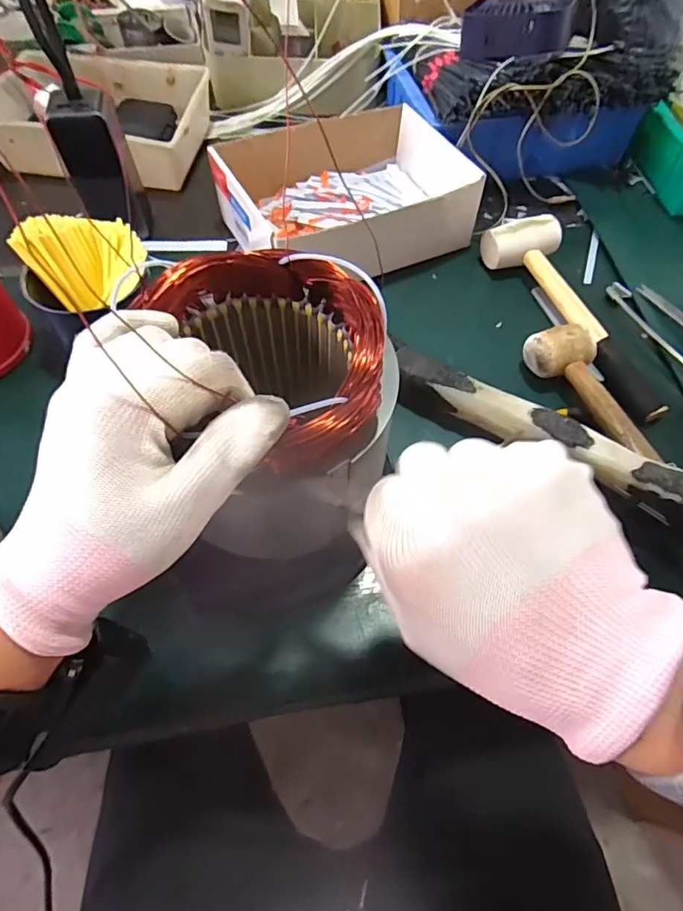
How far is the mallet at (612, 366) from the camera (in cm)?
49.9
